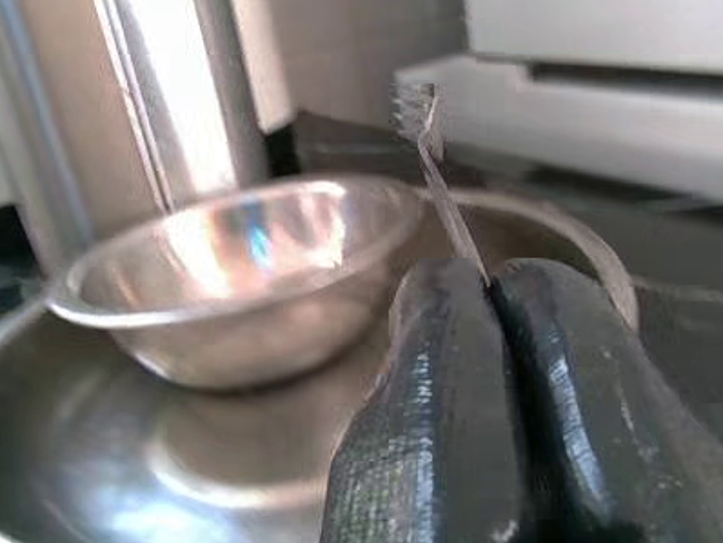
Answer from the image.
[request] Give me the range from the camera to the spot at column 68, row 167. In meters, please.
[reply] 0.288 m
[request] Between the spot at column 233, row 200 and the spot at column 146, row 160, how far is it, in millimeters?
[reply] 39 mm
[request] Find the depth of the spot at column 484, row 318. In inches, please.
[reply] 3.0 in
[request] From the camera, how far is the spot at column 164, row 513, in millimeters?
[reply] 200 mm
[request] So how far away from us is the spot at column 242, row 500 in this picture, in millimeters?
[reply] 203 mm
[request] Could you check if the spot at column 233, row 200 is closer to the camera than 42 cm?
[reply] yes
